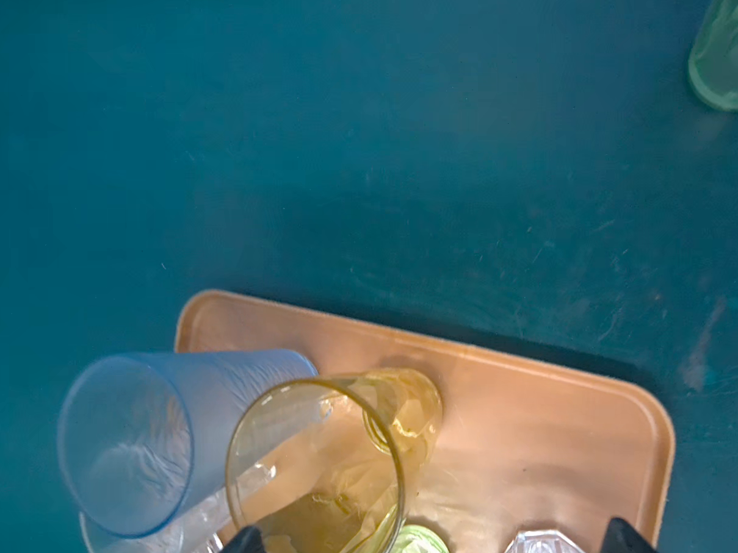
1. sideways move needed to align with the frosted tumbler at (177, 388)? Reply in plain English.
To line the gripper up with the frosted tumbler at (177, 388), it needs to move 112 mm to the left.
2. does the tool need to go right to center on the orange tray at (555, 449)
Yes or no?
yes
3. please estimate depth for the frosted tumbler at (177, 388)
Reply in plain English.
The camera sees the frosted tumbler at (177, 388) at a depth of 192 mm.
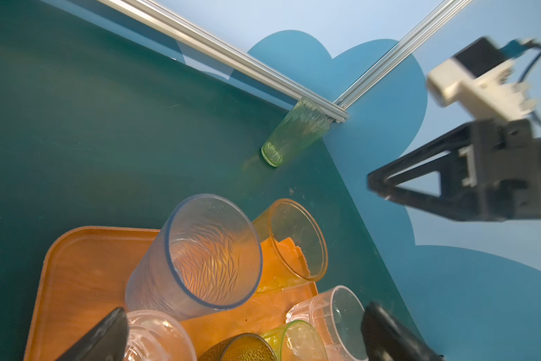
4. sideways move needed to align with the frosted tumbler at (315, 310)? Reply in plain English.
To line the gripper up with the frosted tumbler at (315, 310), it needs to move 98 mm to the right.
5. does the tool need to go right to center on the orange tray at (91, 260)
Yes or no?
no
6. please estimate depth for the frosted tumbler at (315, 310)
Reply in plain English.
The camera sees the frosted tumbler at (315, 310) at a depth of 314 mm.
